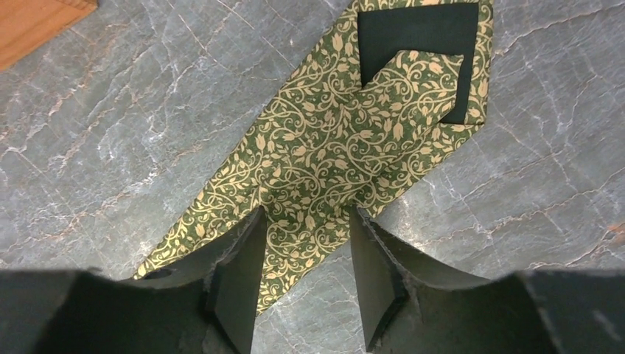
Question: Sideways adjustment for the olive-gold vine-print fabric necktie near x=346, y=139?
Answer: 1.8 cm to the right

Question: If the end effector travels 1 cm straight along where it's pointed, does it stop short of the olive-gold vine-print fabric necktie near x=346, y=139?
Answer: Yes

